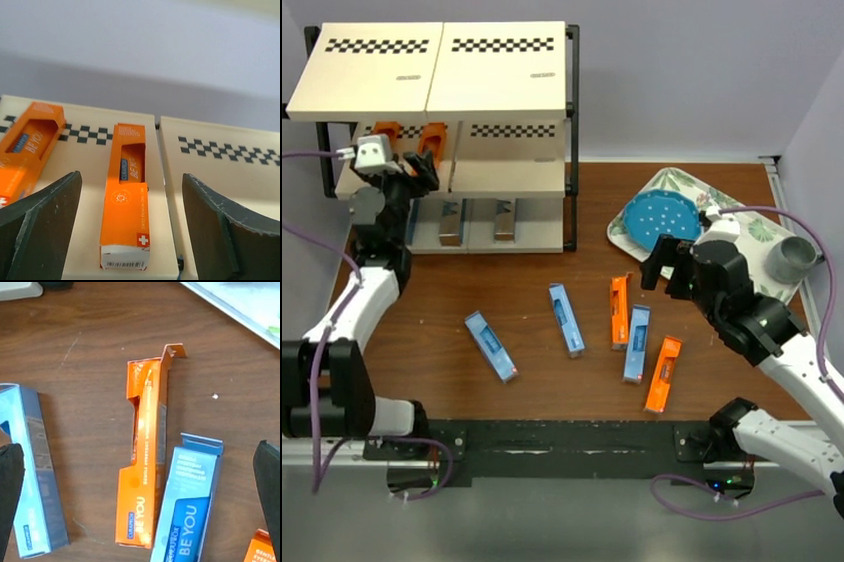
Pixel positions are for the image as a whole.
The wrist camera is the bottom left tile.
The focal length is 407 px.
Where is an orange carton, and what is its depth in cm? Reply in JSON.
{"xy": [143, 460], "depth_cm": 34.1}
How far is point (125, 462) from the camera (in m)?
0.39
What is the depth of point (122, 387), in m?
0.40
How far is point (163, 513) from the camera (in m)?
0.33
